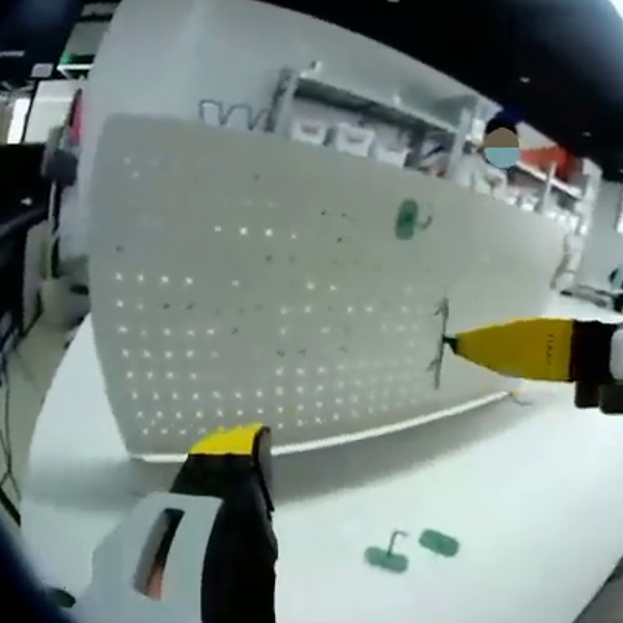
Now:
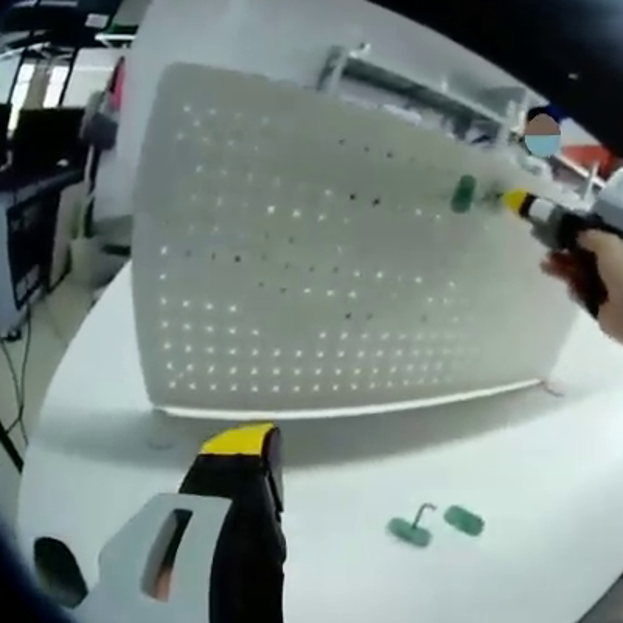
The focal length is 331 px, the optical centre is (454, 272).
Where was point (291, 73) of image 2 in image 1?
[245, 96]
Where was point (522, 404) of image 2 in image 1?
[492, 418]
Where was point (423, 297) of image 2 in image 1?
[375, 327]
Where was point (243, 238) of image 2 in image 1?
[191, 286]
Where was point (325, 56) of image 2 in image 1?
[277, 78]
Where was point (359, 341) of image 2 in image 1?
[318, 374]
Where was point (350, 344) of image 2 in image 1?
[308, 378]
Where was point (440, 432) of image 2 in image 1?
[409, 456]
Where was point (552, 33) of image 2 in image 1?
[502, 39]
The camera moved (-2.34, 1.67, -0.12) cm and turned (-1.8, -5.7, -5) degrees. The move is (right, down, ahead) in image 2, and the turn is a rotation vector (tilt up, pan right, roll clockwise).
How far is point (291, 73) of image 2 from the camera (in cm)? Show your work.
Same point in image 1: (245, 96)
Lens distortion: too large to triangulate
Estimated depth ~ 202.4 cm
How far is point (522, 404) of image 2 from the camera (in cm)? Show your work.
Same point in image 1: (492, 418)
Lens distortion: too large to triangulate
Estimated depth ~ 55.8 cm
